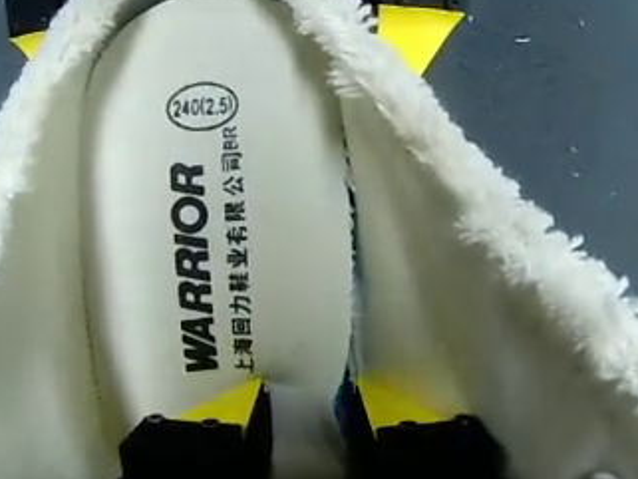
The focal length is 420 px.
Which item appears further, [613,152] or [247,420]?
[613,152]

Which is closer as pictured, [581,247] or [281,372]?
[281,372]

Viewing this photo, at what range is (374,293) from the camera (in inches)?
3.59

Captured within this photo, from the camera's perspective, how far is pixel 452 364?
0.077 meters

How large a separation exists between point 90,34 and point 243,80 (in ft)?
0.120

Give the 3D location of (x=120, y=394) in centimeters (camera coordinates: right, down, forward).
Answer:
(-4.6, 3.6, 8.5)

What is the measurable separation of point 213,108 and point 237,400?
0.065 m

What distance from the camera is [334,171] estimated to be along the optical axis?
0.297 ft

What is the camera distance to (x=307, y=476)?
0.089 m

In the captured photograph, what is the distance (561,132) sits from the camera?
0.119m

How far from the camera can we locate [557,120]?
11.8 cm

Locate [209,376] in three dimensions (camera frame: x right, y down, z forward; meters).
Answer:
(-0.025, 0.032, 0.091)

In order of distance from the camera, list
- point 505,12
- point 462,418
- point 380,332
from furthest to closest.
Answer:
point 505,12 → point 380,332 → point 462,418

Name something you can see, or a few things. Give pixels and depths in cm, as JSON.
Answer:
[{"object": "printed cream insole", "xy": [219, 233], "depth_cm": 9.2}]

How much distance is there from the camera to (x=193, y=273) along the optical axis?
91mm

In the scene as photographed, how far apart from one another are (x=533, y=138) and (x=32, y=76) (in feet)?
0.442

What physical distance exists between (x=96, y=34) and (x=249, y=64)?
36 mm

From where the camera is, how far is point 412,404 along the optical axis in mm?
83
